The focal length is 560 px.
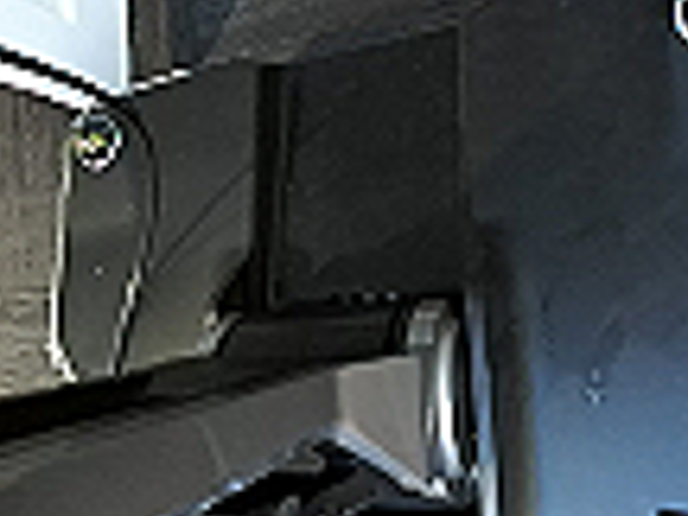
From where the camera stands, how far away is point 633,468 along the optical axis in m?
0.342

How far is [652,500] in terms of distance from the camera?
1.097 feet

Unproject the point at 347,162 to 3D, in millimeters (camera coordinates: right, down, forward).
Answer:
(3, -87, 507)

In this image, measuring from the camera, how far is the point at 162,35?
0.902m

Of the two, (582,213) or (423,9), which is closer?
(582,213)

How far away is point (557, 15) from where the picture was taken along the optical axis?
0.415 m

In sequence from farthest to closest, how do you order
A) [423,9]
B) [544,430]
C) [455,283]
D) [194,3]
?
[194,3] > [423,9] > [455,283] > [544,430]

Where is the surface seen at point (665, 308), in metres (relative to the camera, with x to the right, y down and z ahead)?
(0.211, 0.033, 0.351)

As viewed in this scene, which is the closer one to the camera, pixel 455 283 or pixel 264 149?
pixel 455 283

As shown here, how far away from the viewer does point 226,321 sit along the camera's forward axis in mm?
403

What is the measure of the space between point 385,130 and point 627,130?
20.3 cm

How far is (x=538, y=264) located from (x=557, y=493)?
155 millimetres

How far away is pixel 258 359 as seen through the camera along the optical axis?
13.78 inches

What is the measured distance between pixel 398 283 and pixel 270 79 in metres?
0.237

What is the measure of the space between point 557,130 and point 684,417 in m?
0.213

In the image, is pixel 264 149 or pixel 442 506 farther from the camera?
pixel 264 149

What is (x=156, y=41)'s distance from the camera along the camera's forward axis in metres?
0.904

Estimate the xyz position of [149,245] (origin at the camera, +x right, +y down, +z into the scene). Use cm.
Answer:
(-18.3, -1.2, 53.9)

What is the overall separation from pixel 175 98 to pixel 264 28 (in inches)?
13.20

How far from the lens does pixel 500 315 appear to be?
392 millimetres

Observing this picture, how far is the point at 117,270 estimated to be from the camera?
0.550m

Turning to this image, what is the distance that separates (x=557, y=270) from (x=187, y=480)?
30.1cm

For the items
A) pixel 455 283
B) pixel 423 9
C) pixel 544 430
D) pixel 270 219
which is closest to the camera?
pixel 544 430
